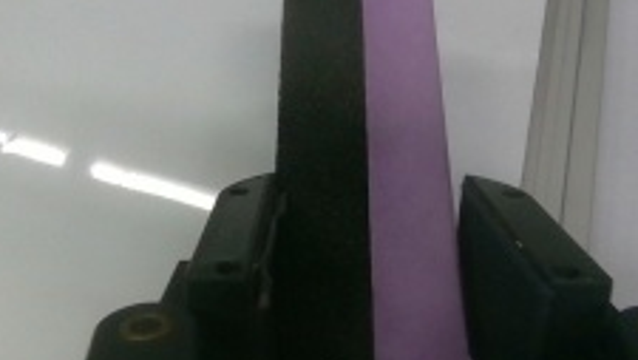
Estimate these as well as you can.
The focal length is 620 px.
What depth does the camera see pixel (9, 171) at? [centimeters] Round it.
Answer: 16 cm.
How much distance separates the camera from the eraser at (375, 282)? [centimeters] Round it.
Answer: 8 cm.
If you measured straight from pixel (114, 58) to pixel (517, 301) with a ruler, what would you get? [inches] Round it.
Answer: 5 in.
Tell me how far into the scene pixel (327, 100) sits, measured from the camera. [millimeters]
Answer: 99 mm.
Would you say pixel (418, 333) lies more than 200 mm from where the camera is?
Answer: No.
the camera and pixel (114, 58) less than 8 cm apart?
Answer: No.
